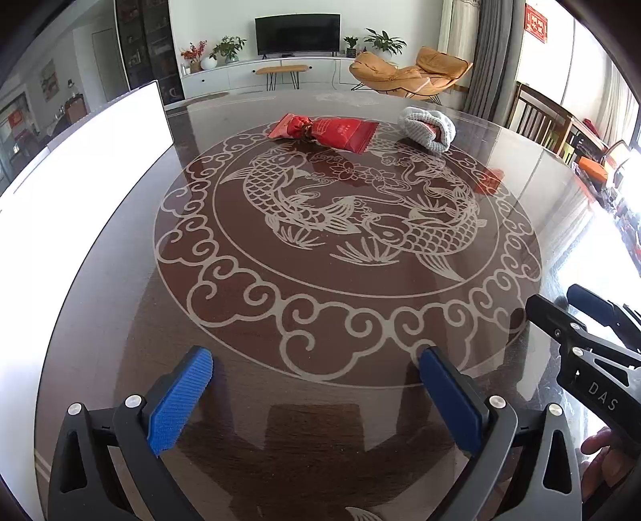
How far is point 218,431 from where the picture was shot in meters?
0.09

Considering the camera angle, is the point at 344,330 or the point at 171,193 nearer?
the point at 344,330

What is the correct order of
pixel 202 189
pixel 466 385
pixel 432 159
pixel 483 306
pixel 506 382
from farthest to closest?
1. pixel 432 159
2. pixel 202 189
3. pixel 483 306
4. pixel 506 382
5. pixel 466 385

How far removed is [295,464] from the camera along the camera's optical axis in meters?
0.08

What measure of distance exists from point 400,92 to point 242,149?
5.149 feet

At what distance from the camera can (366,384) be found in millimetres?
103

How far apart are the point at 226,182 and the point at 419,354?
0.645 ft

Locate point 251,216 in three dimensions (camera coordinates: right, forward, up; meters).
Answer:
(-0.046, 0.168, 0.043)

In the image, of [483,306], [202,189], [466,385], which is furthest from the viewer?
[202,189]

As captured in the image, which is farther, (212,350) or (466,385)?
(212,350)

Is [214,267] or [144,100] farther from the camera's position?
[144,100]

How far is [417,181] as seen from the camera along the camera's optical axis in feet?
0.64

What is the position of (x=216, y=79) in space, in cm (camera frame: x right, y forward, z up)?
(-109.2, 187.6, 214.6)

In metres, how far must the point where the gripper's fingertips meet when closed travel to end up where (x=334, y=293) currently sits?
0.03

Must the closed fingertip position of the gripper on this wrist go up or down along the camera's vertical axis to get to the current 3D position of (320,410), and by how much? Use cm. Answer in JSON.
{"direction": "down", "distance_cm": 2.4}

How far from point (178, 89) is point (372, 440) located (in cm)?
333.9

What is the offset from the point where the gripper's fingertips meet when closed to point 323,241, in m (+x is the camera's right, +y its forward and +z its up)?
(0.005, 0.022, 0.057)

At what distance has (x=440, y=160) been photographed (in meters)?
0.23

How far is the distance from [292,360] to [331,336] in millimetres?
22

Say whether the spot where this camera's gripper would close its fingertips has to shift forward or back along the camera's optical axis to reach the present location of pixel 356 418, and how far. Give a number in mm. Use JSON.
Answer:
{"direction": "back", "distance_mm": 36}

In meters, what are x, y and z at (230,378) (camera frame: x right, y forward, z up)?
(-0.041, 0.105, -0.048)

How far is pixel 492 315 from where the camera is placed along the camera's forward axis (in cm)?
12.1

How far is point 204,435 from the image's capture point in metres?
0.09

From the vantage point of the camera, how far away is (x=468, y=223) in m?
0.17

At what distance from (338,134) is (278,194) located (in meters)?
0.09

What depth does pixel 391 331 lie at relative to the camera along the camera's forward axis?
118 millimetres

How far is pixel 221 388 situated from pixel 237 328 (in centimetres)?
3.2
